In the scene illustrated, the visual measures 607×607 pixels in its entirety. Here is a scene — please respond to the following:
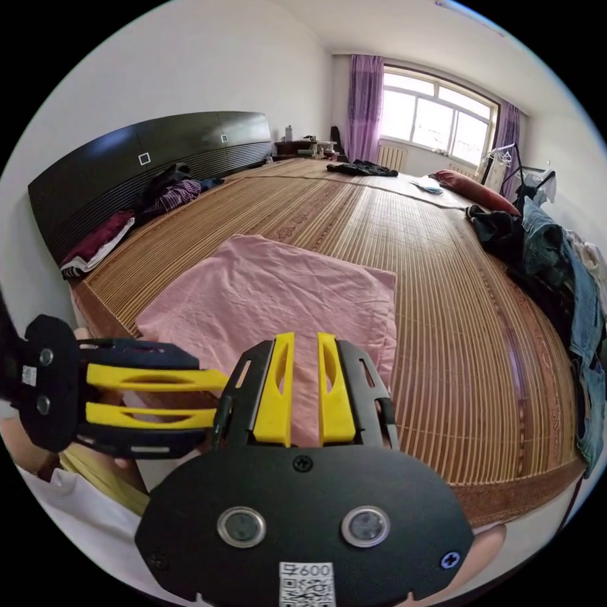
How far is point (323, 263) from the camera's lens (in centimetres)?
42.6

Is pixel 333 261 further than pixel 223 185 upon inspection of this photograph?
No

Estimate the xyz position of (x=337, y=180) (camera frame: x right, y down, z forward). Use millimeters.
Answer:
(218, -793, 1084)

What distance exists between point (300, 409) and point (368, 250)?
46.6cm

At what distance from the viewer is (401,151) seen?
11.454 feet

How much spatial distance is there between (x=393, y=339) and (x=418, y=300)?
0.167m

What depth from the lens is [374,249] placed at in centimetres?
54.0

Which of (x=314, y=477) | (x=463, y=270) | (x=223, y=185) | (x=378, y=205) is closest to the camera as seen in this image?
(x=314, y=477)

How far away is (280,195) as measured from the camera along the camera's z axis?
0.883m

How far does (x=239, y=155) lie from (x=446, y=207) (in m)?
2.156

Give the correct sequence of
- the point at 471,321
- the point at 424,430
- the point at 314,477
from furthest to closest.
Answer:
the point at 471,321 > the point at 424,430 > the point at 314,477

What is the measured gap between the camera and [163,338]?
0.309 metres

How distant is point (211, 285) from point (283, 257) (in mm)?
180

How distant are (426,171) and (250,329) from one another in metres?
5.484

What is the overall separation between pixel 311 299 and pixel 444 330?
0.295m

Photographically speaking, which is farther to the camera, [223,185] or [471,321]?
[223,185]

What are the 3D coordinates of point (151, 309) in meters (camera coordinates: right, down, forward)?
(-0.341, 0.010, 0.348)

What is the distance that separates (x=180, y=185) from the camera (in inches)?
37.02

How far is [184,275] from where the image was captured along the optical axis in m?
0.423

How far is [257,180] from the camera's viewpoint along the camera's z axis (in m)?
1.154

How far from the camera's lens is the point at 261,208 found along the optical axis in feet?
2.520

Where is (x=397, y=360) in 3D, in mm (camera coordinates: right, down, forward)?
(166, 98, 304)
